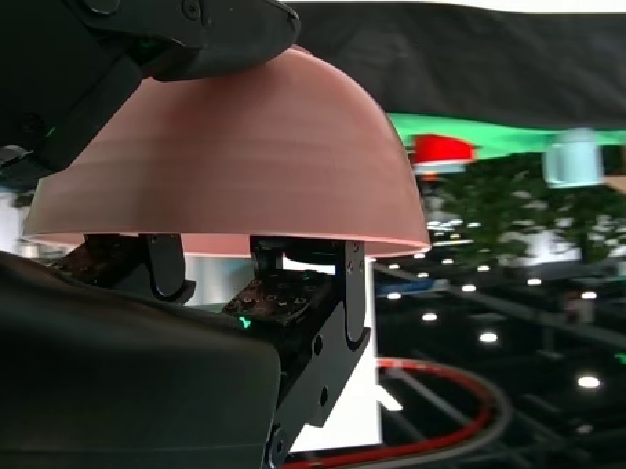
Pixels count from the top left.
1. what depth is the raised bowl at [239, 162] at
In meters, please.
0.112 m
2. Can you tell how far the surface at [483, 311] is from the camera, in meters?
6.231 m
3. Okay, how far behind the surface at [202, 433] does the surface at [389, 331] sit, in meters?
6.626 m
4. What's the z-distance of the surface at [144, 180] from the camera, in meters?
0.112 m
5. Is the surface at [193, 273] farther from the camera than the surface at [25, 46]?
yes
